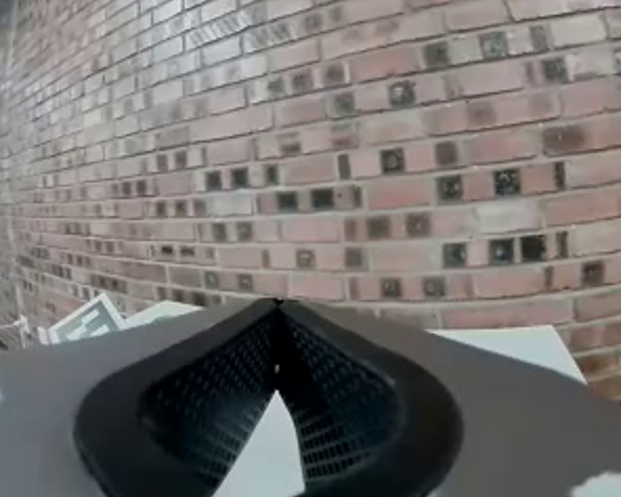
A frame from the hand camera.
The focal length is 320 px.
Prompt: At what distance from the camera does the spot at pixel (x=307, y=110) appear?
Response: 0.584 m

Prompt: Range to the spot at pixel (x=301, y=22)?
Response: 0.535 m

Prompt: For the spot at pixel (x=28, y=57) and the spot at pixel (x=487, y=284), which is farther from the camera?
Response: The spot at pixel (x=28, y=57)

